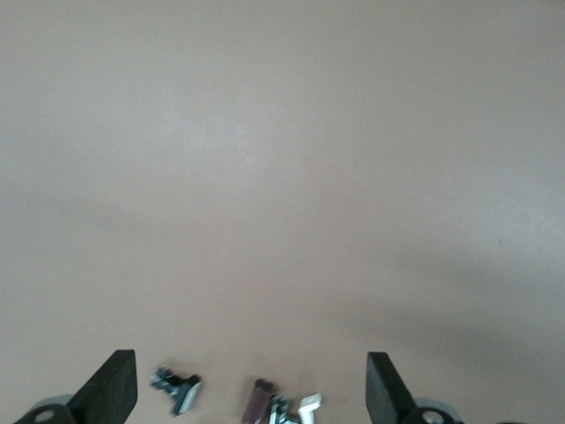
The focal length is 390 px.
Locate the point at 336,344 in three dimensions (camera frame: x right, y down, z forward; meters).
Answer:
(0.071, 0.176, 0.514)

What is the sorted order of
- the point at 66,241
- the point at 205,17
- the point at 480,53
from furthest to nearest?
the point at 66,241 > the point at 205,17 > the point at 480,53

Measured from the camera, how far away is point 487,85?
1.557ft

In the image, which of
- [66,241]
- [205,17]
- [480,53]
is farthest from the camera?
[66,241]

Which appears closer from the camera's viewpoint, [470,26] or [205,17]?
[470,26]

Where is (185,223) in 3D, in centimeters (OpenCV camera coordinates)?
(-13.2, 1.6, 52.8)

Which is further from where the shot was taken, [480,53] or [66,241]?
[66,241]

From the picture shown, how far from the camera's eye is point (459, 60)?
47.7cm

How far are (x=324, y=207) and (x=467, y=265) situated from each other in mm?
193

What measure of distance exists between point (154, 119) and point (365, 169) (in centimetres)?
28.6

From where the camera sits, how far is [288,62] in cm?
50.0

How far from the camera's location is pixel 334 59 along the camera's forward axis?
49.4 centimetres

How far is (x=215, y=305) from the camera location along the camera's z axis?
0.530 metres

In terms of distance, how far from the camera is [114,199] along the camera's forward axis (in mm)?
538

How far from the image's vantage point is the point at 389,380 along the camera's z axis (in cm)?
12.6

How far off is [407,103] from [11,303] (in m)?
0.623

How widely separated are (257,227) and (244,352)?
0.174 metres

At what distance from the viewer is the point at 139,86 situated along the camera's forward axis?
524mm

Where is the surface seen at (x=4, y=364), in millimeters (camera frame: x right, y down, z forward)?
(-422, 232, 573)

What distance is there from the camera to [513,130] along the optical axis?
0.475m

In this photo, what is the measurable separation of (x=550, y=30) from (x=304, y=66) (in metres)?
0.287

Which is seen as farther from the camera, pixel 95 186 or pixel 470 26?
pixel 95 186

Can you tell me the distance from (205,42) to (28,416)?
0.496 m
